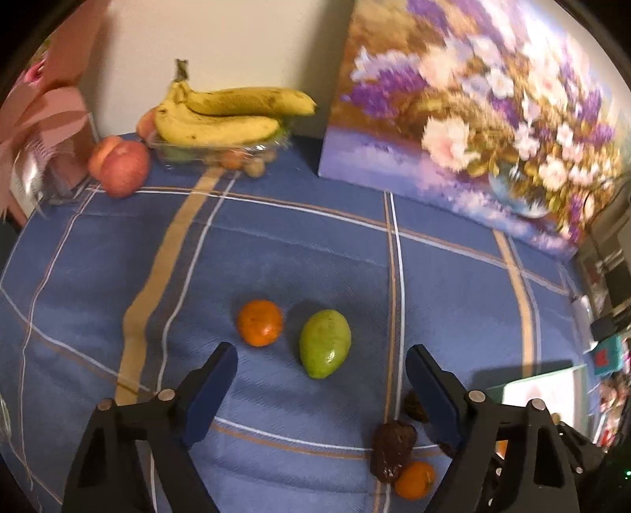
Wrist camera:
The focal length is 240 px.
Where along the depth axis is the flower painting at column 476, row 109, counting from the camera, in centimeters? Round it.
19 cm
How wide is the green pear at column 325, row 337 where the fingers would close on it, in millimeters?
38 mm
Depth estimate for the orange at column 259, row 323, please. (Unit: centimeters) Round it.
17 cm
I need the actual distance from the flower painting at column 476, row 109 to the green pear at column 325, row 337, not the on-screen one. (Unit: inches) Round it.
12 in
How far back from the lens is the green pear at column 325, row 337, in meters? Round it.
0.17 m
